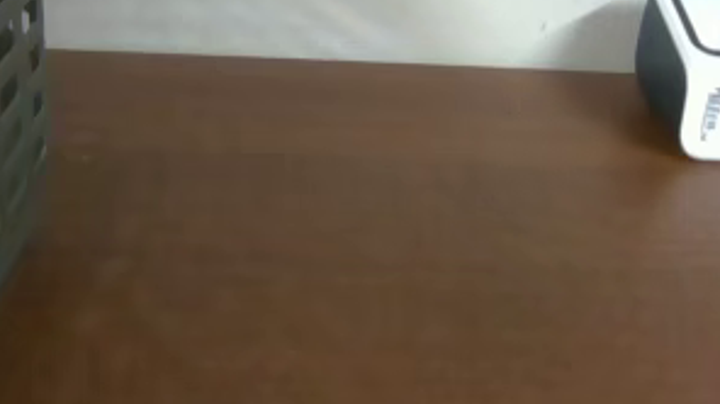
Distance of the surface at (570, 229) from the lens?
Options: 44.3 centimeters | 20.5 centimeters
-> 44.3 centimeters
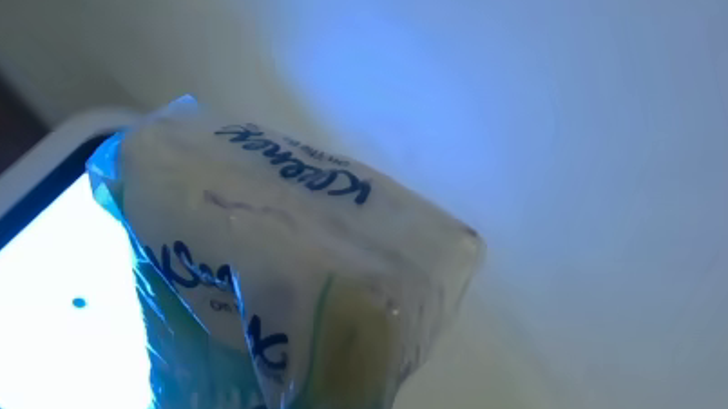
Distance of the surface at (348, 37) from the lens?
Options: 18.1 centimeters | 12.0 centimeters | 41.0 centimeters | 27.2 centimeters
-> 18.1 centimeters
